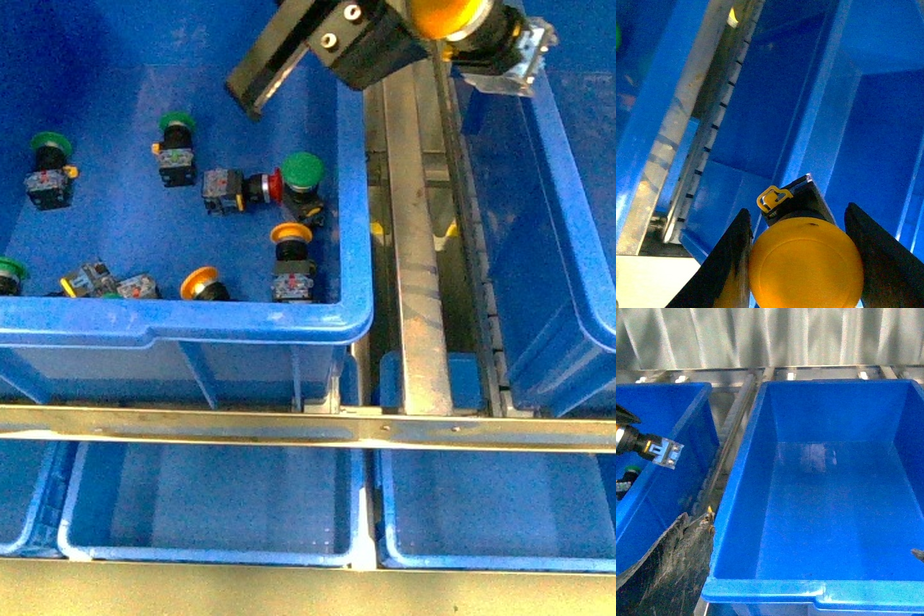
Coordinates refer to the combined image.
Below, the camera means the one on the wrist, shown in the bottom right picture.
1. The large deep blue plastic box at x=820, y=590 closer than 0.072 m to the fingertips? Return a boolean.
False
